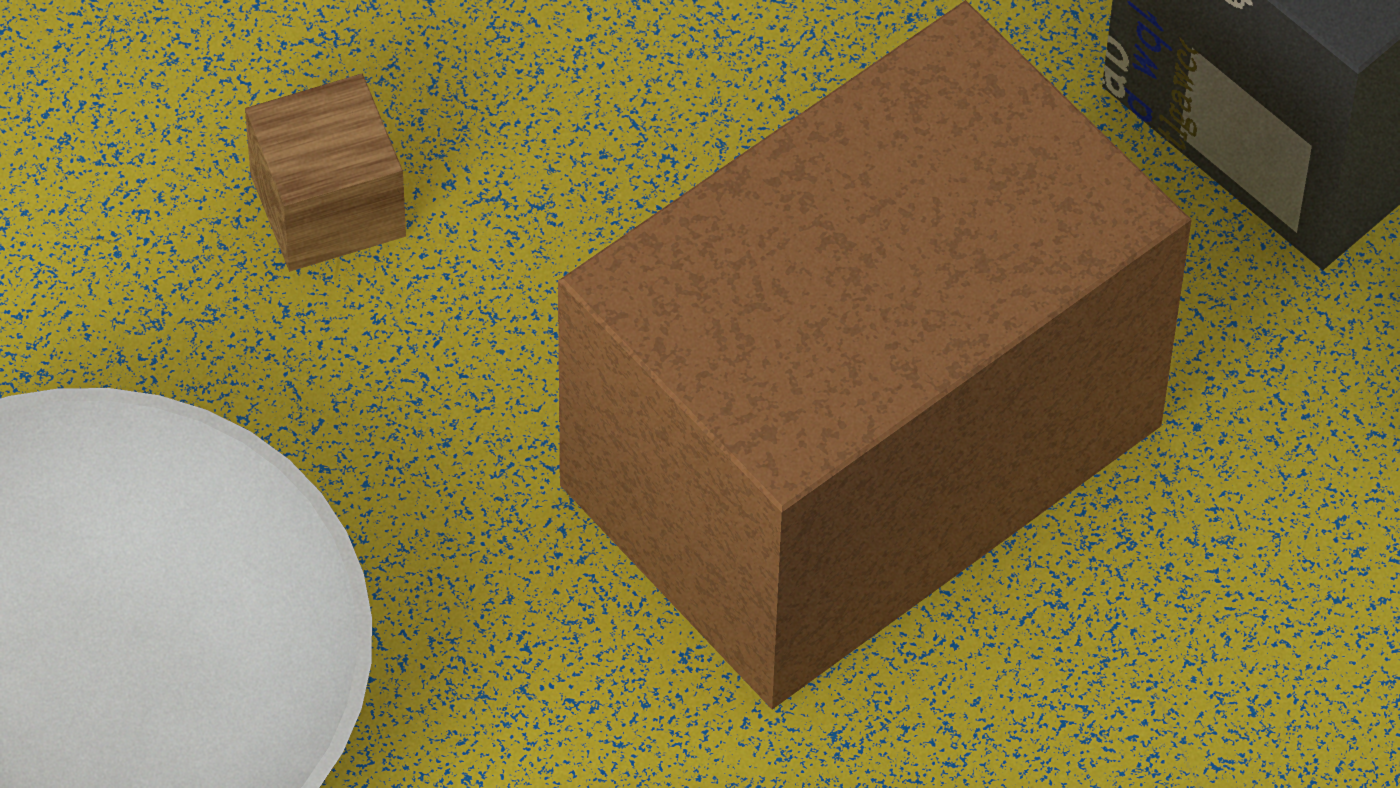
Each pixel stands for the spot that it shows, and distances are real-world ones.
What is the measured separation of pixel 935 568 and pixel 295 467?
13.3cm

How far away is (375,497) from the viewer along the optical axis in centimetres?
132.7

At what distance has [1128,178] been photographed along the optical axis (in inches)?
50.13

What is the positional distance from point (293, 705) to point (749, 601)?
0.312 ft

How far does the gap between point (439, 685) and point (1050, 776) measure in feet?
0.412

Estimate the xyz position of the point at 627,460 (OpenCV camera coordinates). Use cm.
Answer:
(-1.5, 1.3, 128.6)

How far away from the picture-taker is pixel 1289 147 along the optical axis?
4.381 ft

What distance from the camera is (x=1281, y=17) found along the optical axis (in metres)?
1.304

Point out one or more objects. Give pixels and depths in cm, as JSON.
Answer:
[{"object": "box", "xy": [868, 351], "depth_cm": 125.1}]

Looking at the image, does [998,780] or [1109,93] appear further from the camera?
[1109,93]

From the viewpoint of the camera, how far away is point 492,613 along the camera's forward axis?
4.306ft

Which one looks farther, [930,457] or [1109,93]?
[1109,93]

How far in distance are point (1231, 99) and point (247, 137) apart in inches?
8.19

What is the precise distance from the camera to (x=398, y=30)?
1.388 meters

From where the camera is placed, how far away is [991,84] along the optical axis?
4.214ft

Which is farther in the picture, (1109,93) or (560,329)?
(1109,93)

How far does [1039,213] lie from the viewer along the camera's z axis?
4.162 feet

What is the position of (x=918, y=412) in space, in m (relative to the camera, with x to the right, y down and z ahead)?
(0.043, 0.004, 1.245)
